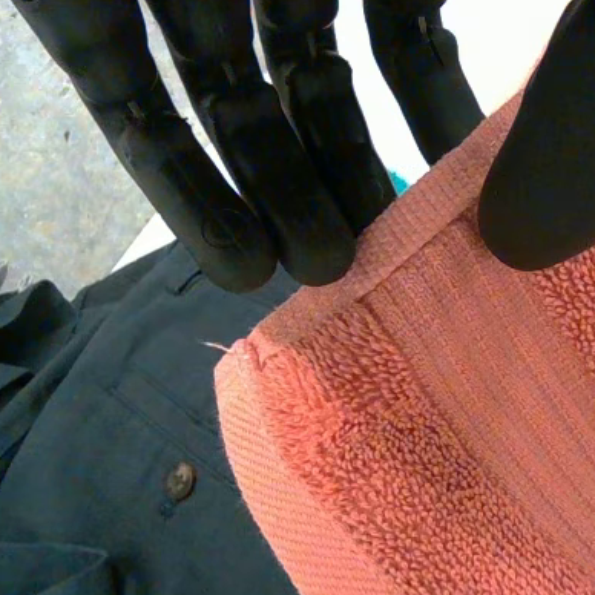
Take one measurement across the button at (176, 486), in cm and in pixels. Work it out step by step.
True size ≈ 1.4 cm
Opposite edges: (167, 496), (193, 470)
Size in pixels = √((193 - 167)² + (496 - 470)²) = 37 px
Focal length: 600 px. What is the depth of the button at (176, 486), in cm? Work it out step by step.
Distance from the camera = focal length × true size / size in pixels = 600 × 1.4 / 37 = 22.7 cm
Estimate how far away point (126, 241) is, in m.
0.575
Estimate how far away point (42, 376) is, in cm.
28.3
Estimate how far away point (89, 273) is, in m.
0.566
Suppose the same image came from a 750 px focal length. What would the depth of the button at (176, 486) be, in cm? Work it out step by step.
Distance from the camera = focal length × true size / size in pixels = 750 × 1.4 / 37 = 28.4 cm
